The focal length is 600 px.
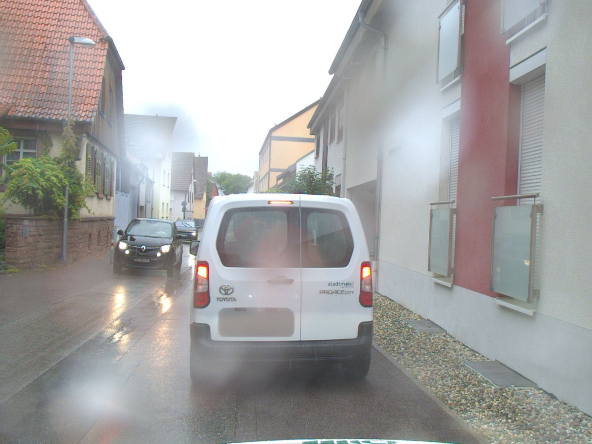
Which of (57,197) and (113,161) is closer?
(57,197)

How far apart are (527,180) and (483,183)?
0.95 meters

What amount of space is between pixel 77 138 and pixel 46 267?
13.0 feet

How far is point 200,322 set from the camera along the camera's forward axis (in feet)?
17.7

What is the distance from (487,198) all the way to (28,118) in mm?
15629

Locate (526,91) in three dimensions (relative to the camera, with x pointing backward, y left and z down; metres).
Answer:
(-6.78, -2.66, -1.44)

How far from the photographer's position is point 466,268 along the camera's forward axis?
8.13 m

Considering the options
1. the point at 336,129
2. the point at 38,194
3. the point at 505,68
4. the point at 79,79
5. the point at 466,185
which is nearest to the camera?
the point at 505,68

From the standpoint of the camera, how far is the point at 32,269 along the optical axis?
633 inches

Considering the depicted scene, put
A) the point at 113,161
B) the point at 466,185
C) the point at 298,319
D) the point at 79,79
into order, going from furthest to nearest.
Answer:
the point at 113,161 > the point at 79,79 > the point at 466,185 > the point at 298,319

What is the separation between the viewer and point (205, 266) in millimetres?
5443

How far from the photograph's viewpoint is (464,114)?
27.6 ft

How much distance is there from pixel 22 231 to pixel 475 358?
12.5 meters

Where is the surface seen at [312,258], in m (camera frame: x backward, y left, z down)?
(-5.55, -0.15, 0.32)

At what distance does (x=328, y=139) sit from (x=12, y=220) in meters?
13.6

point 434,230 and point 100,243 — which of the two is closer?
point 434,230

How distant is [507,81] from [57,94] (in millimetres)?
16435

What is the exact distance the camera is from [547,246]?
19.1 feet

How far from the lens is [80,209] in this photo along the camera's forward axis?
59.5 ft

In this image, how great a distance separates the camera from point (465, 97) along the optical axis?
27.6 ft

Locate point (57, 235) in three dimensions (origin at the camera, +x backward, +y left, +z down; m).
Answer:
(-17.51, 6.87, 0.36)

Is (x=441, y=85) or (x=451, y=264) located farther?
(x=441, y=85)

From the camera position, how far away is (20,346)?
723cm
